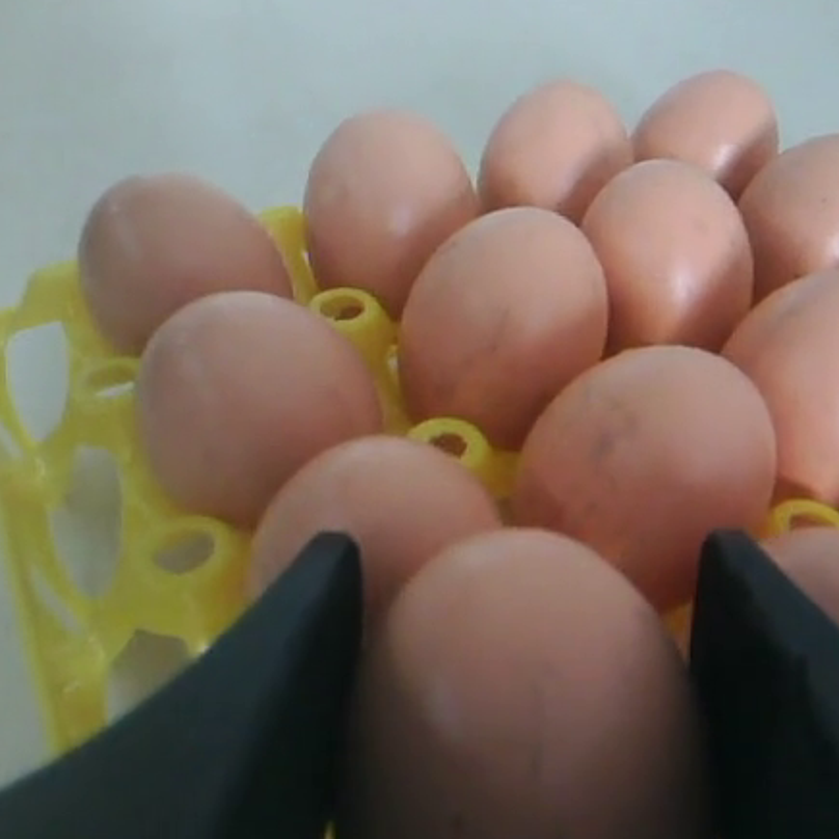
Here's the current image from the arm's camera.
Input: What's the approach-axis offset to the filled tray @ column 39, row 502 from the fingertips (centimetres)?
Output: Around 7.0 cm
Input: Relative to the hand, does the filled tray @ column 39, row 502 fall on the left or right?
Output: Left
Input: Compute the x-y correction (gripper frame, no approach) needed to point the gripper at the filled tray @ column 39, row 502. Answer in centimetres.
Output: 9.9 cm left / 2.4 cm down
